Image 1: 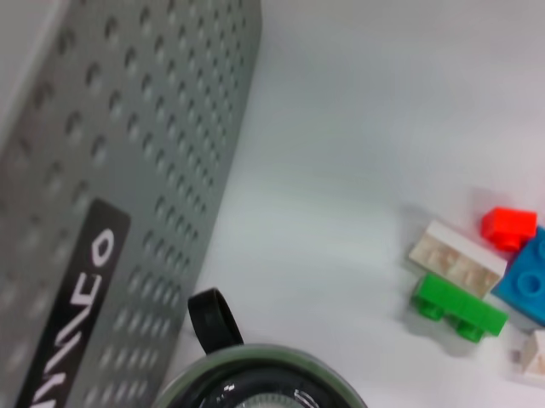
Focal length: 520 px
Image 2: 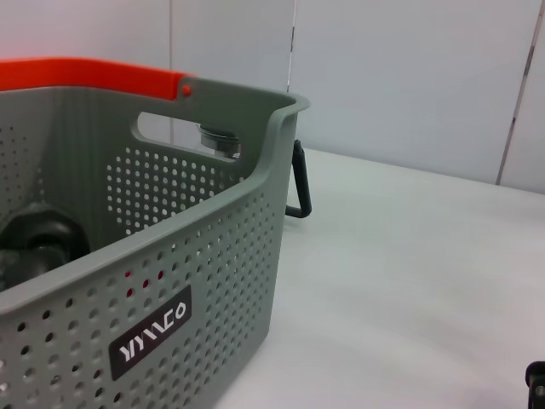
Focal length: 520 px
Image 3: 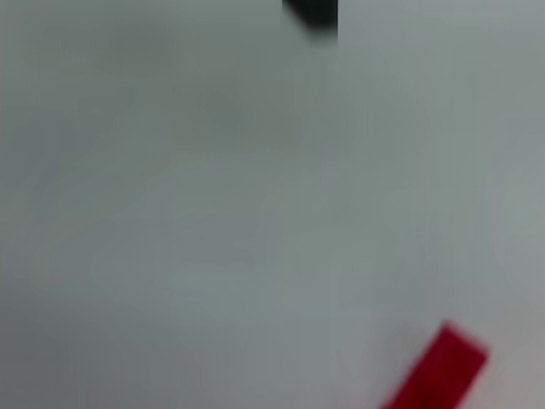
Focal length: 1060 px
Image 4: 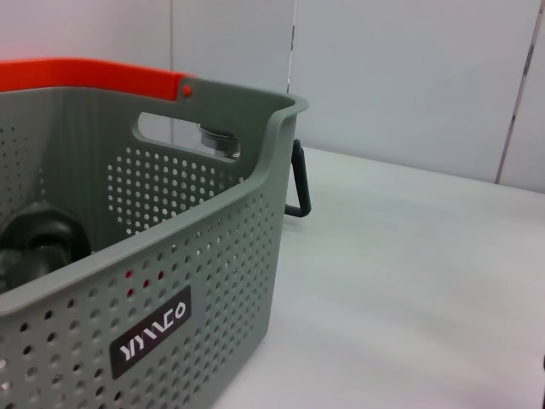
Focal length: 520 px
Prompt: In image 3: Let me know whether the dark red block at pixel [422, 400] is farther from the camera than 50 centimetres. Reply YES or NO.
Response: NO

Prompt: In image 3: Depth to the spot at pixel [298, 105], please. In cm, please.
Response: 38.0 centimetres

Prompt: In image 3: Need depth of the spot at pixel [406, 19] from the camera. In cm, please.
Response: 41.2 centimetres

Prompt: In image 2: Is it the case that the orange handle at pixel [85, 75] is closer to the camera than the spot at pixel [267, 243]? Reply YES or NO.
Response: NO

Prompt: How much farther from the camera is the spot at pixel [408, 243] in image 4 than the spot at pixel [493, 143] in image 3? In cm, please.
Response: 22.8 centimetres

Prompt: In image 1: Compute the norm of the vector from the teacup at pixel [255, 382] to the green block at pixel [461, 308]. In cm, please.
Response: 8.0 centimetres

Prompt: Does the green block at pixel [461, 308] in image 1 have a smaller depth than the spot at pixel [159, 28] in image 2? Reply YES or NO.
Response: YES

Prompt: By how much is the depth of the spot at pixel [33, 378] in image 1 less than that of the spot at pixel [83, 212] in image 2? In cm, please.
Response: 39.3 centimetres

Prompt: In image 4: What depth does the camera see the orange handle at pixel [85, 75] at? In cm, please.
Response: 46.2 centimetres

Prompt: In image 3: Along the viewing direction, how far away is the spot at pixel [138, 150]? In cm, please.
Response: 35.8 centimetres

